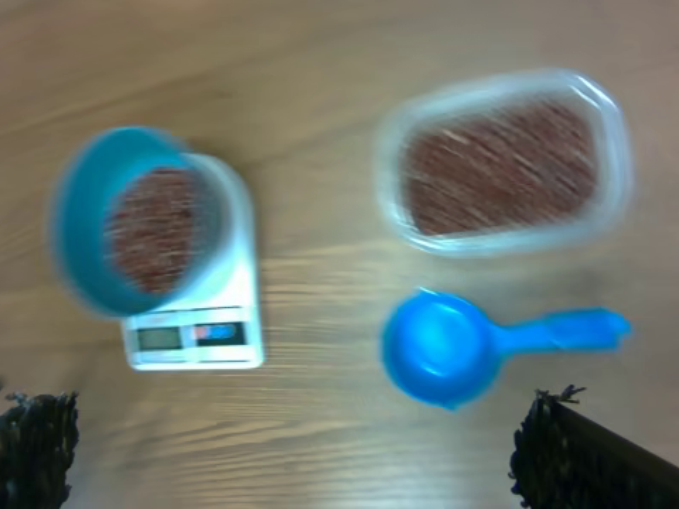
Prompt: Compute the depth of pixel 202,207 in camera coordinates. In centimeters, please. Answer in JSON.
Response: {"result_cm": 36.8}

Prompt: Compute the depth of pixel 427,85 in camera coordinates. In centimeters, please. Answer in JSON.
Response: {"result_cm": 41.6}

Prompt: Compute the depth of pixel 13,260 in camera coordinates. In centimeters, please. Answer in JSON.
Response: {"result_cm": 55.4}

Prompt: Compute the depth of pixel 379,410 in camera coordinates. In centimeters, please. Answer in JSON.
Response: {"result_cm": 42.0}

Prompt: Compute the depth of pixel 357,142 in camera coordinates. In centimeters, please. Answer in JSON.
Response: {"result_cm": 43.3}

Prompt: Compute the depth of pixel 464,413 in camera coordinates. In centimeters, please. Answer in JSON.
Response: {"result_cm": 40.0}

